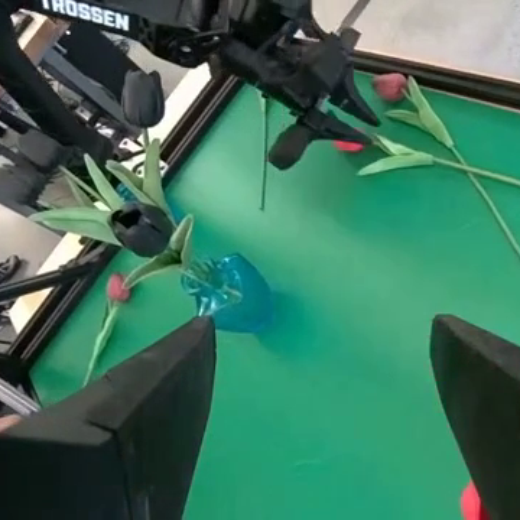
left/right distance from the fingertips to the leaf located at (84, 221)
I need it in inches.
Maybe 8.0 inches to the left.
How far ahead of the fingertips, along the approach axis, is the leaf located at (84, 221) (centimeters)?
It's 34.4 centimeters.
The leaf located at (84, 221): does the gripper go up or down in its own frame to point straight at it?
It's down.
